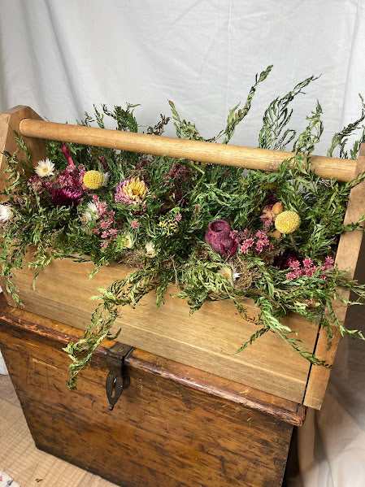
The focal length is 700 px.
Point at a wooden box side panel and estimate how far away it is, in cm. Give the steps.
Pixel: (176, 328)
Edge pixels: (18, 276), (308, 369)
Span in pixels = √((308 - 18)² + (369 - 276)²) = 305 px
Actual span ≈ 48.4 cm
Distance = focal length · actual span / span in pixels = 700 · 48.4 / 305 = 111.1 cm
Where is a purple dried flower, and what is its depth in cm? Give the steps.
Pixel: (221, 237)
Edge pixels: (211, 221), (230, 254)
Span in pixels = √((230 - 211)² + (254 - 221)²) = 38 px
Actual span ≈ 5.7 cm
Distance = focal length · actual span / span in pixels = 700 · 5.7 / 38 = 105.0 cm
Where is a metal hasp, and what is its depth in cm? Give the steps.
Pixel: (116, 372)
Edge pixels: (112, 410), (120, 343)
Span in pixels = √((120 - 112)² + (410 - 343)²) = 67 px
Actual span ≈ 11.5 cm
Distance = focal length · actual span / span in pixels = 700 · 11.5 / 67 = 120.1 cm
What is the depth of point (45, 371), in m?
1.326
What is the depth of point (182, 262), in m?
1.054
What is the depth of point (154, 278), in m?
1.063
